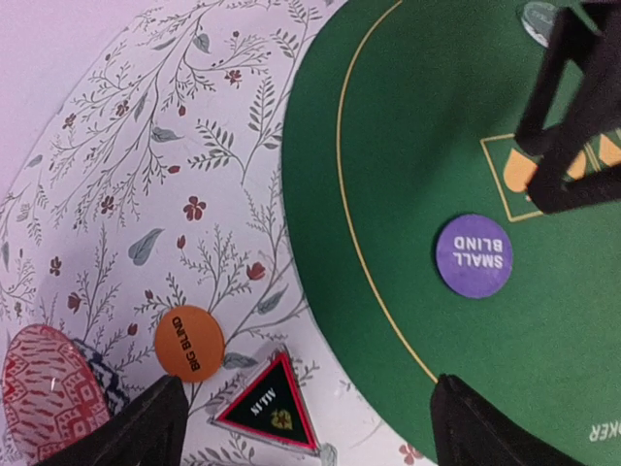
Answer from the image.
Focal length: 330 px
### Taking the spot at (423, 358) as the closer one, how much farther is the spot at (161, 322)?
28 mm behind.

### Taking the spot at (284, 381) as the closer one, how much farther is the spot at (501, 53)?
31 mm behind.

### What is the distance between the camera and the spot at (401, 55)?
Approximately 211 mm.

### Estimate the distance that separates the spot at (106, 226) and the spot at (501, 53).
It's about 328 mm.

### Say the depth of the spot at (106, 226).
The camera is 218 mm from the spot at (106, 226).

### In this photo, does the spot at (223, 244) lie less than 280 mm from the point the shot was taken from? Reply YES or NO.
YES

### Now find how far the spot at (223, 244) is from the spot at (423, 358).
About 134 mm apart.

